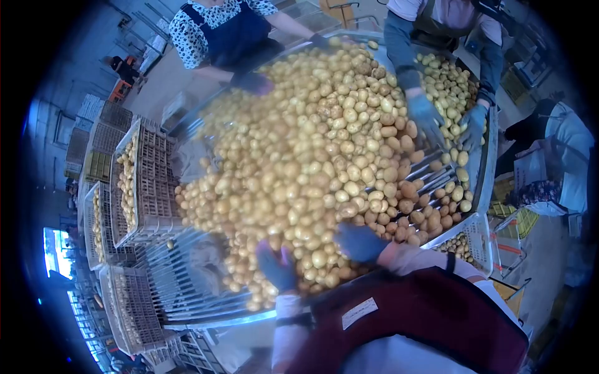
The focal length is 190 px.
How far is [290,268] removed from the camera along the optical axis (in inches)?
20.36

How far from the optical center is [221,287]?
1.953 ft

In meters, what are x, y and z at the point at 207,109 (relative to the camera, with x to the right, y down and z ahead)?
(-0.487, -0.389, 0.750)

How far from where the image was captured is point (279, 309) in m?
0.44

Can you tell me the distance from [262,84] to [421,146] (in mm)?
638

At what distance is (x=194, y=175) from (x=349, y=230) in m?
0.61

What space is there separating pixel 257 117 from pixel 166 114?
1394mm

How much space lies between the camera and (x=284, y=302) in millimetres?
436

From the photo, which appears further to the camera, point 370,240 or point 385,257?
point 370,240

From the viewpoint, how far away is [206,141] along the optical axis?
67.4cm

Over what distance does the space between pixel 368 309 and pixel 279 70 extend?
0.82 metres

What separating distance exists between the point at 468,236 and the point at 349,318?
946 mm

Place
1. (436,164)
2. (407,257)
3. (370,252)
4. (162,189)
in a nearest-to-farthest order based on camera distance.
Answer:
(407,257) → (370,252) → (436,164) → (162,189)

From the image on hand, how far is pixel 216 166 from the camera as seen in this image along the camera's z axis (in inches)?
24.60

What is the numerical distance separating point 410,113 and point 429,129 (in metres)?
0.08

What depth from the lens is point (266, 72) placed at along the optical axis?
26.50 inches

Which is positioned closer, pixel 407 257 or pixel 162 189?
pixel 407 257

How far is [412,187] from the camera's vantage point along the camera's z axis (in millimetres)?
477

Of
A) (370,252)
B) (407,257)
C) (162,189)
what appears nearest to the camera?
(407,257)

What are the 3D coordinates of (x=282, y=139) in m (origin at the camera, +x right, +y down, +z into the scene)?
(-0.087, -0.164, 0.588)

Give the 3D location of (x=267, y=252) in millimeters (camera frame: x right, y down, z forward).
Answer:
(-120, 171, 515)

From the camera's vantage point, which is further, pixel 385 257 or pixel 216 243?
pixel 216 243

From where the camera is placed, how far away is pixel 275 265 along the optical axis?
505 millimetres
